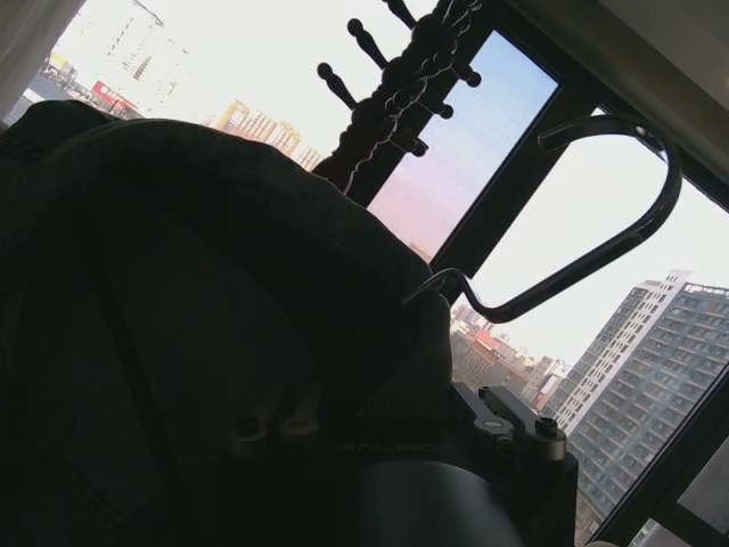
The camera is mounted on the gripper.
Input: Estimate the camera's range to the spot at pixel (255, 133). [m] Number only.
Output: 1.33
